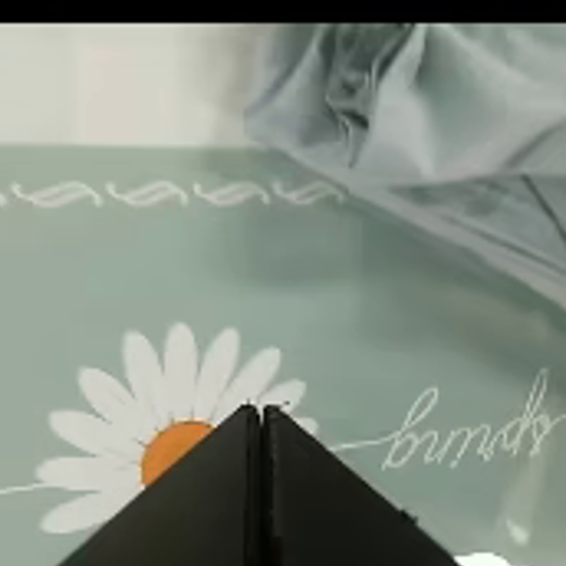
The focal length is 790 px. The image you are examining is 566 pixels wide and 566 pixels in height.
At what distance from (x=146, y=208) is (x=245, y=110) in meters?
0.058

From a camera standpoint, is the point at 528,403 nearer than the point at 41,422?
No

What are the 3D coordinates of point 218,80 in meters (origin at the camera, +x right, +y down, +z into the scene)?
(-0.026, -0.082, 0.322)

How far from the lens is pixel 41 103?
296mm

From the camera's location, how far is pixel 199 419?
32.6cm

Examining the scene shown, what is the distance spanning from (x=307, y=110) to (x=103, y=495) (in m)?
0.180

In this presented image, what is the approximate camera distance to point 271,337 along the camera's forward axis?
1.104 feet

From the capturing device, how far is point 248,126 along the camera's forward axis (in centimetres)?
32.8

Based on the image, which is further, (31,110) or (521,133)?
(521,133)

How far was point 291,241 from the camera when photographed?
33.8 cm

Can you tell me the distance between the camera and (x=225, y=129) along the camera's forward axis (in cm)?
32.4

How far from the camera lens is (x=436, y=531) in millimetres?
375

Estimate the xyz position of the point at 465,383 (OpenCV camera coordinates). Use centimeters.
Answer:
(8.7, 4.8, 37.5)

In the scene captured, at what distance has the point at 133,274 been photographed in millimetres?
312

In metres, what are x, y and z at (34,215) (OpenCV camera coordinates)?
(-0.093, -0.025, 0.297)

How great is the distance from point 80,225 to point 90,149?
0.096 ft

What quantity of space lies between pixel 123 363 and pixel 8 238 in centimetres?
6.5

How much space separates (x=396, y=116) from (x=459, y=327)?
10.2 centimetres

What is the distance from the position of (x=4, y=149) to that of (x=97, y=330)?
76 millimetres

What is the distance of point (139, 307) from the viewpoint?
31.4 cm
